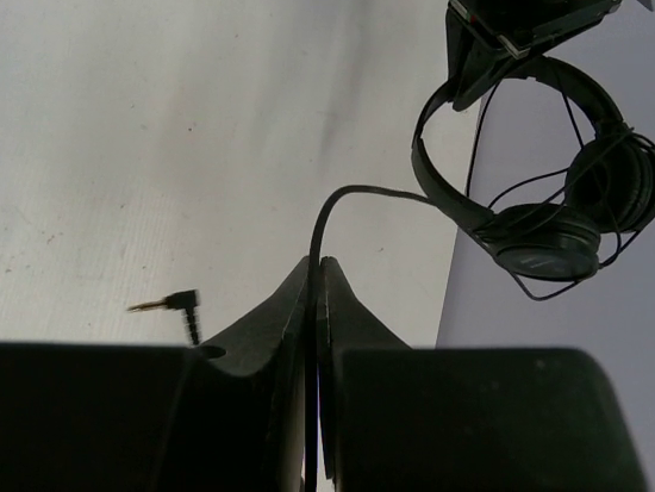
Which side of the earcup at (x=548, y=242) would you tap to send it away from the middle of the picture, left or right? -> left
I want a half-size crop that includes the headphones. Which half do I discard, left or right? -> left
